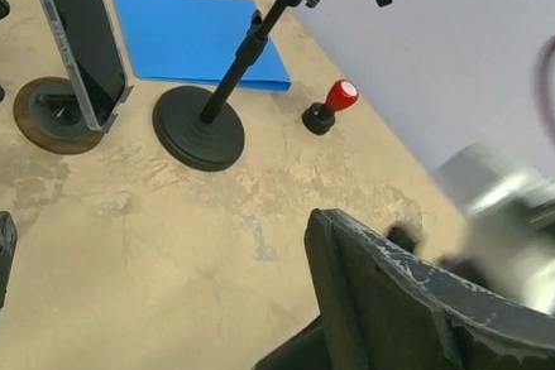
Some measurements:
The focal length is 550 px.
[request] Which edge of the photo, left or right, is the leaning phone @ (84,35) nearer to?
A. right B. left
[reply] B. left
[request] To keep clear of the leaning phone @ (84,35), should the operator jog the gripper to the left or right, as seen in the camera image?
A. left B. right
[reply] B. right
